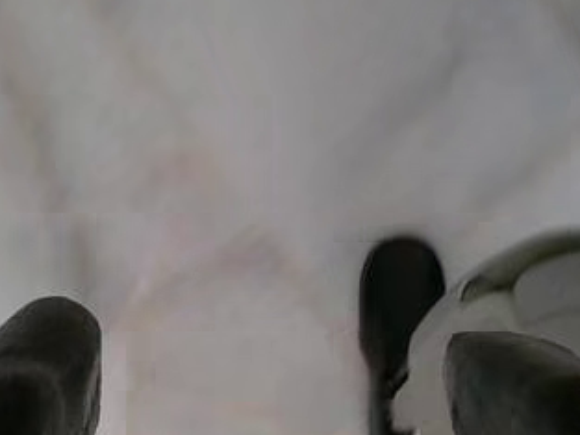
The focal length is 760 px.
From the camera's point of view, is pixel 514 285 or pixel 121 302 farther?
pixel 121 302

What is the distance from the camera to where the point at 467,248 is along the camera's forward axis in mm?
634

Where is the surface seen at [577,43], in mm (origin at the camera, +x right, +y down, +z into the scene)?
(227, -137, 642)

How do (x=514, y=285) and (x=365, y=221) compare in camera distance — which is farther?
(x=365, y=221)

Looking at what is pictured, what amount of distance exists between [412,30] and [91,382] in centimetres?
58.3

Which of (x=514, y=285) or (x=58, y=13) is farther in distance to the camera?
(x=58, y=13)

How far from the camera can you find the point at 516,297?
26.9 centimetres

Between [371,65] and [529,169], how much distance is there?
0.153 metres

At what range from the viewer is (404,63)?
25.05 inches

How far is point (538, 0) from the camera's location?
2.104ft

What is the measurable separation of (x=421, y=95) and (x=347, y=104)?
6.0 centimetres

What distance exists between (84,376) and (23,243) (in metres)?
0.581

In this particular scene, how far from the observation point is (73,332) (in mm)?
89

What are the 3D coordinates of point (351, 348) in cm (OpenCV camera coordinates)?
(5.0, 11.1, 63.0)

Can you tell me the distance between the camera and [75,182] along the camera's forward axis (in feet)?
2.072

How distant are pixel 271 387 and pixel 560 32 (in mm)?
370

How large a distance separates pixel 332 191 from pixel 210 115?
119 millimetres

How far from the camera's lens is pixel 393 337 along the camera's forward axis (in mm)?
613

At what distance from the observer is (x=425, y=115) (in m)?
0.636

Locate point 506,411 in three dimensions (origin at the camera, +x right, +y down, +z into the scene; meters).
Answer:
(0.024, 0.022, 0.084)

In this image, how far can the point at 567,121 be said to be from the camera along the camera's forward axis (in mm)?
641
